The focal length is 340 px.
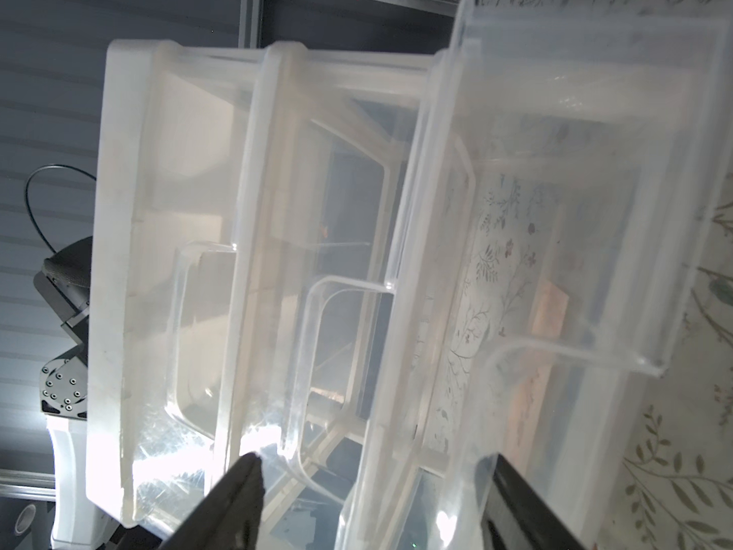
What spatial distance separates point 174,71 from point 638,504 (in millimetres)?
291

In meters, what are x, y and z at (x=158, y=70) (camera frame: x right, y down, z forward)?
(-0.093, -0.085, 0.155)

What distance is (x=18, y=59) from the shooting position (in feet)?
1.919

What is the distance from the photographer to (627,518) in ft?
0.546

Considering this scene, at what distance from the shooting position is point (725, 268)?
0.137m

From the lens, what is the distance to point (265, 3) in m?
0.585

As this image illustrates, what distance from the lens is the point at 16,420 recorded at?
0.726m

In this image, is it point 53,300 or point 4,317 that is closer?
point 53,300

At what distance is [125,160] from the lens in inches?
6.17

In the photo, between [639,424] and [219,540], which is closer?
[219,540]

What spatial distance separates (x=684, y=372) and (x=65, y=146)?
85.4cm

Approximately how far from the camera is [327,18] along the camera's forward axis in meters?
0.592

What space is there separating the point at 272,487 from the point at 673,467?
20.6 centimetres

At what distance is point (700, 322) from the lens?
5.67 inches

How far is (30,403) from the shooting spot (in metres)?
0.717

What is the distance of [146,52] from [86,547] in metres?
0.519

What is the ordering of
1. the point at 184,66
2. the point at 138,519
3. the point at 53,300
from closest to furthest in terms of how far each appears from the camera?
the point at 184,66 → the point at 138,519 → the point at 53,300

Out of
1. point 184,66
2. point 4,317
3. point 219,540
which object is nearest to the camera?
point 219,540

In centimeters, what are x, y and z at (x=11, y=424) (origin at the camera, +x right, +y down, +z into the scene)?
(-74.2, 29.3, 72.9)

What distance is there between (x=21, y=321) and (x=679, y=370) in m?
0.974

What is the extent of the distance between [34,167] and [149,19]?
321 mm

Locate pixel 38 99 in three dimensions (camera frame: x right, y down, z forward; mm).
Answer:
(-561, -280, 597)

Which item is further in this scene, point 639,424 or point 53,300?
point 53,300
